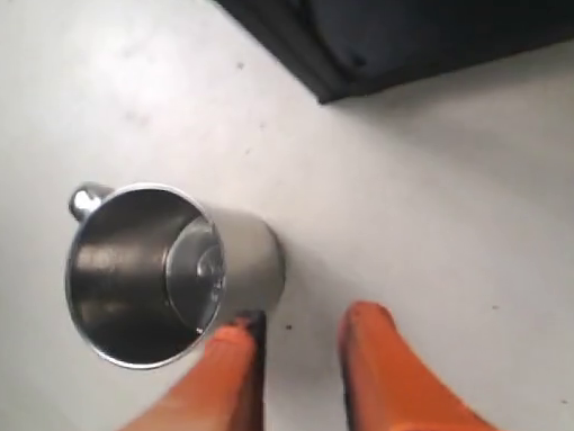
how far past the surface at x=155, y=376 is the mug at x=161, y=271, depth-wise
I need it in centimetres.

24 cm

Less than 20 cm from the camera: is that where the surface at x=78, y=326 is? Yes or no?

No

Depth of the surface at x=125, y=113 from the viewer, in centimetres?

37 cm

